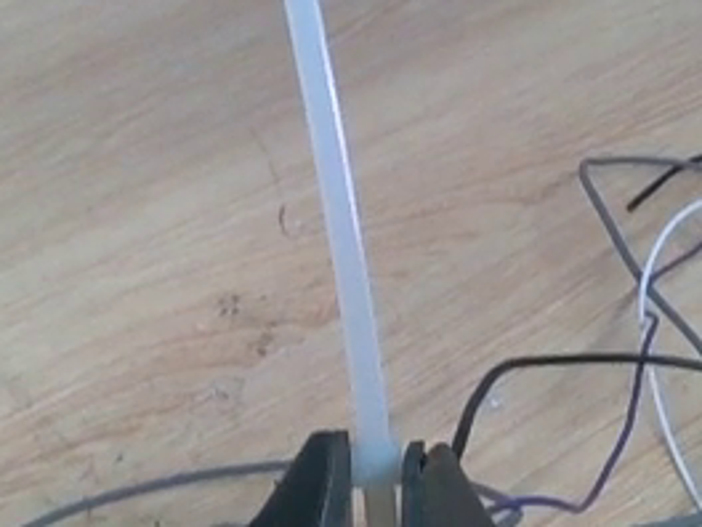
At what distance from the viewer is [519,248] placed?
1.166 ft

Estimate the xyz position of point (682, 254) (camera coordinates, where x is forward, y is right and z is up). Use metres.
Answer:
(0.352, 0.113, 0.003)

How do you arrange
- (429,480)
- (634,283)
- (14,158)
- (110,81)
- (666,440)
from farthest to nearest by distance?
(110,81) → (14,158) → (634,283) → (666,440) → (429,480)

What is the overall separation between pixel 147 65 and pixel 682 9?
0.749 feet

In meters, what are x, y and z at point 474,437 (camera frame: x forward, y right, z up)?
(0.302, 0.036, -0.051)

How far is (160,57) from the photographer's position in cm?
43.5

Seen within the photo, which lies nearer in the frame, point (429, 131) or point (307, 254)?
point (307, 254)

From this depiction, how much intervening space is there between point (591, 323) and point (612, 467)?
55 mm

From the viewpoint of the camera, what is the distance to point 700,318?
33.2 centimetres

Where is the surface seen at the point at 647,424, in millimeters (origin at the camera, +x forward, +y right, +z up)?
(303, 88, -48)

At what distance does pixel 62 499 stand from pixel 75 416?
0.029m

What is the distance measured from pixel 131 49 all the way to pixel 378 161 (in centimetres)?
12.4

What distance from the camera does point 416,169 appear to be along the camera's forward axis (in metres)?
0.385

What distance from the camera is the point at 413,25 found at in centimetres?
44.9

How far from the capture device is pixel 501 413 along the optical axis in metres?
0.307

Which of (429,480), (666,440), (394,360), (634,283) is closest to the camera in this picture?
(429,480)

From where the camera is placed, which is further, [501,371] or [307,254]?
[307,254]

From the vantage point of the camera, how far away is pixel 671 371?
0.317m

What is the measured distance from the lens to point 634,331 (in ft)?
1.078

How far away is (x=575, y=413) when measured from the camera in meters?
0.306

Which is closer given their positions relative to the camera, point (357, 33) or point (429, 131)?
point (429, 131)

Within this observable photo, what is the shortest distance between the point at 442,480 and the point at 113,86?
333 millimetres

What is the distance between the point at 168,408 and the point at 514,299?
0.116 metres
